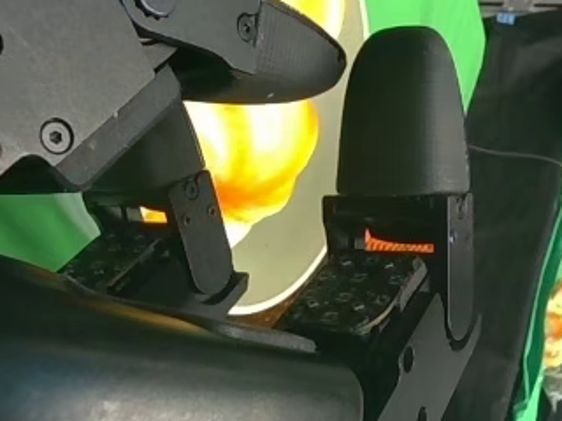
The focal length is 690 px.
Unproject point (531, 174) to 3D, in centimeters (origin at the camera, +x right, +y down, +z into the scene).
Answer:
(41.9, -6.1, 110.5)

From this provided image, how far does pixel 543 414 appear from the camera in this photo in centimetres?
110.6

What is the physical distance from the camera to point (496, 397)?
934 millimetres

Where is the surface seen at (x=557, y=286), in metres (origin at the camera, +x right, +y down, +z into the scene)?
(0.436, 0.121, 1.030)

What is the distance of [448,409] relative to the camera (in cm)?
95.8

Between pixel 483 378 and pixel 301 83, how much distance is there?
2.848 feet

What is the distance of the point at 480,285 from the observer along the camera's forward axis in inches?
40.58

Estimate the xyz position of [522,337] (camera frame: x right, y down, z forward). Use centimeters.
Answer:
(35.9, 19.0, 97.7)

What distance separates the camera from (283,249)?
361 mm

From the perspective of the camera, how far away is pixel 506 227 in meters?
1.072

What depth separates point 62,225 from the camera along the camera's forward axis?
0.328 meters

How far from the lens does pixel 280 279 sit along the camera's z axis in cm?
34.9

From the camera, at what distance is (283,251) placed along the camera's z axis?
36.1 cm
